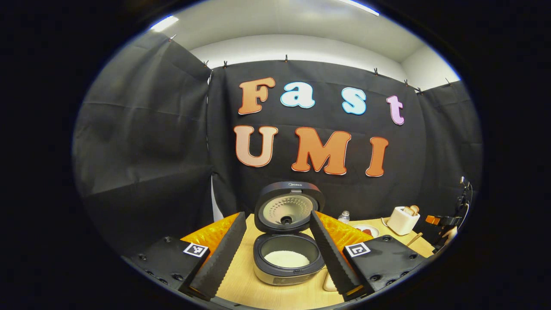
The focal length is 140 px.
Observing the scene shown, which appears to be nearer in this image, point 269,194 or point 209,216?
point 269,194

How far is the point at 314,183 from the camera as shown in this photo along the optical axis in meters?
0.87

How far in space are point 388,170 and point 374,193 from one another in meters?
0.22

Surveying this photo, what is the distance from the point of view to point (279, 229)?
44.3 cm

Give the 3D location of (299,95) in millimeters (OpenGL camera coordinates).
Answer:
(175, 488, -853)

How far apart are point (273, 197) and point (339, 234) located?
1.006 feet

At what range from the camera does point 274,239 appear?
41.2cm

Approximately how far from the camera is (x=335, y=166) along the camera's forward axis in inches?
32.88

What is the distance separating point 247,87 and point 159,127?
0.71 m

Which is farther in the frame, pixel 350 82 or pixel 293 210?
pixel 350 82

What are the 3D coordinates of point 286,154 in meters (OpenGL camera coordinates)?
(0.081, 0.021, -0.894)

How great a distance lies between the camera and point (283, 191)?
377 mm

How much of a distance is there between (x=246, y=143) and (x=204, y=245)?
3.012 ft

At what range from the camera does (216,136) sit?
1.01 meters

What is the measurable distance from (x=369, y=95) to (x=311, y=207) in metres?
0.98

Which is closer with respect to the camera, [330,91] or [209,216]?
[330,91]

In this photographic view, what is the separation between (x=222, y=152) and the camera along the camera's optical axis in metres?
1.03

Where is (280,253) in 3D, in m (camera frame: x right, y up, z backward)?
(0.021, -0.420, -0.412)

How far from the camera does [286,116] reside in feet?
2.87

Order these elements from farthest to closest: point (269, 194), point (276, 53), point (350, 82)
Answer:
point (276, 53) > point (350, 82) > point (269, 194)

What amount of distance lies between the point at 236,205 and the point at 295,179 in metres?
0.61

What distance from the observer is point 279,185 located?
0.39m

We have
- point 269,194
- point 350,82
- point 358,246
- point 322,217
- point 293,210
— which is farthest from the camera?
point 350,82
